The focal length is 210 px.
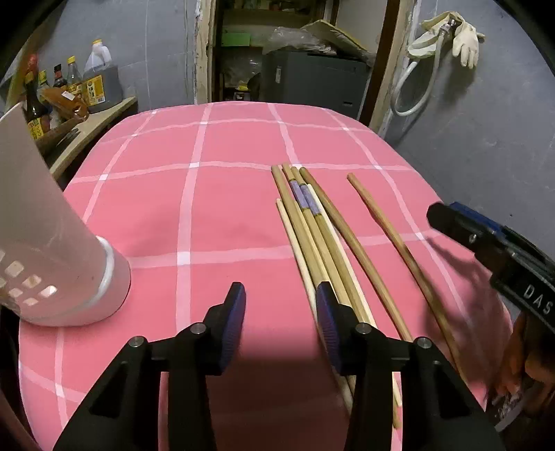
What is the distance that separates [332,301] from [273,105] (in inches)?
13.70

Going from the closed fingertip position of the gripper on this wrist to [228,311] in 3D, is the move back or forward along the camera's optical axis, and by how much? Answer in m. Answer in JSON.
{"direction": "back", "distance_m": 0.038}

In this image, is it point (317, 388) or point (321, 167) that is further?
point (321, 167)

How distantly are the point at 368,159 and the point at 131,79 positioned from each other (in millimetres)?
727

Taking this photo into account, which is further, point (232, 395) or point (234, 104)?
point (234, 104)

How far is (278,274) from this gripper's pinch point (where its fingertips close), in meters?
0.01

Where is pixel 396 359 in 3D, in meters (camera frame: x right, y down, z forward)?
(0.045, 0.047, 0.061)

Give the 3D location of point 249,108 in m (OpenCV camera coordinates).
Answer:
(-0.047, -0.204, 0.301)

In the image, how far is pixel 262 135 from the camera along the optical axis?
0.24 m

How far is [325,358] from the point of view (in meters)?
0.10

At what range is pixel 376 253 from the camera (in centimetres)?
15.5

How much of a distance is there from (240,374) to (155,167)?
19.8 centimetres

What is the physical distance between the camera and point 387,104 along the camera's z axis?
0.67 metres

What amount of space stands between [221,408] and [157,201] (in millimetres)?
159

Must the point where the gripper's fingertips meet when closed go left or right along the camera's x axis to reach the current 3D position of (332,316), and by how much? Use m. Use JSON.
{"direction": "right", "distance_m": 0.025}

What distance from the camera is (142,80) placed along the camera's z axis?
435 millimetres

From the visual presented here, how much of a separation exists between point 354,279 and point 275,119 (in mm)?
250

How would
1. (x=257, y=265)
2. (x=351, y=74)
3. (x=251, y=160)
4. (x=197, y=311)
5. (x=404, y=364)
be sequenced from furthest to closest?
1. (x=351, y=74)
2. (x=251, y=160)
3. (x=257, y=265)
4. (x=197, y=311)
5. (x=404, y=364)

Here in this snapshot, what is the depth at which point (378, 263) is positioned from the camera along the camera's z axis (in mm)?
150

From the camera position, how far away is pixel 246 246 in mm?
146

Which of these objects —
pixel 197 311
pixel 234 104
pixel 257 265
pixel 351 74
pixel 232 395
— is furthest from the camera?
pixel 351 74

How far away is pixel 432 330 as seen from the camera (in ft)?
0.38

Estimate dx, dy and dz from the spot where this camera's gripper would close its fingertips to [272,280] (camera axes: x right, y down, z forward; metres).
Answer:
(-0.004, -0.005, 0.003)

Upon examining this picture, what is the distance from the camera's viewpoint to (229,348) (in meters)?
0.08

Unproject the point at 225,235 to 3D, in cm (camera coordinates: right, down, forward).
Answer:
(-3.8, 0.1, 14.9)

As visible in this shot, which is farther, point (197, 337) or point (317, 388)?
point (317, 388)

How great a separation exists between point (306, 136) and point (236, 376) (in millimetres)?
269
